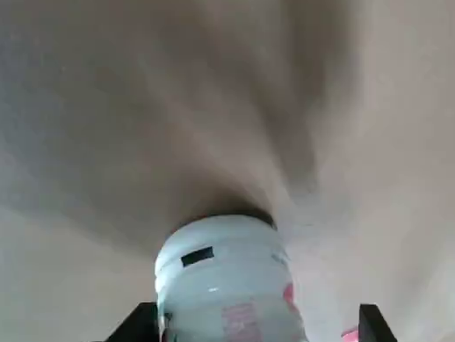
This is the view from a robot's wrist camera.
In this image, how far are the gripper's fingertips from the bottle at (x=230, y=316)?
Distance from the claw tips to the bottle at (x=230, y=316) is estimated at 31 mm.
